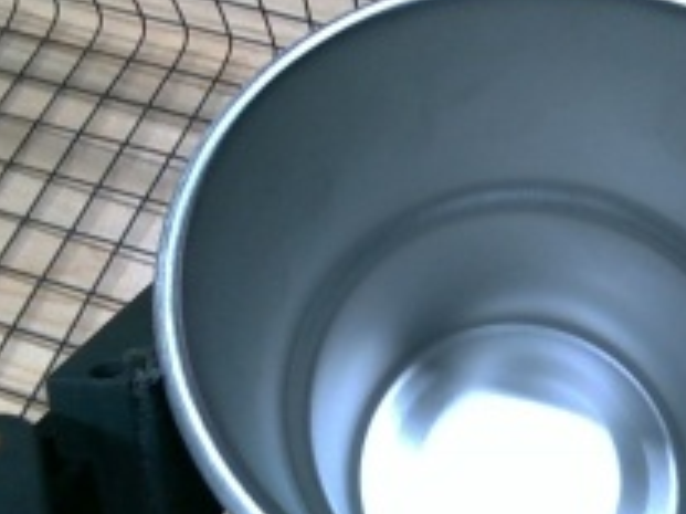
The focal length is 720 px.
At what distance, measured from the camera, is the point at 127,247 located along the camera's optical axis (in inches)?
7.16

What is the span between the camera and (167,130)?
19.6cm

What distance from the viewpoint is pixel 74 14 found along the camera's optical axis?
21.9 cm

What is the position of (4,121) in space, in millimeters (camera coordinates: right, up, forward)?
(-86, 35, 205)

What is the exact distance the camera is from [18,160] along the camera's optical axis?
0.198 m

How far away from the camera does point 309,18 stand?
0.205m

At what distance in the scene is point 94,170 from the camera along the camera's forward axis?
0.193 meters

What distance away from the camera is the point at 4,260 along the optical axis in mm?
185

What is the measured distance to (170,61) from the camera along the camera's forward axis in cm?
20.6

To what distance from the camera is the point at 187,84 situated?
202 millimetres
